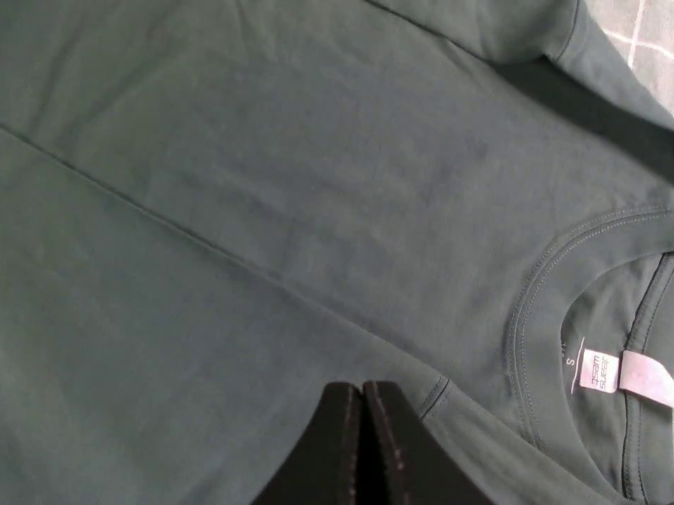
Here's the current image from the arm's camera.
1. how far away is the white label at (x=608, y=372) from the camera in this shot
0.339 m.
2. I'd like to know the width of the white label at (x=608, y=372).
0.021 m.
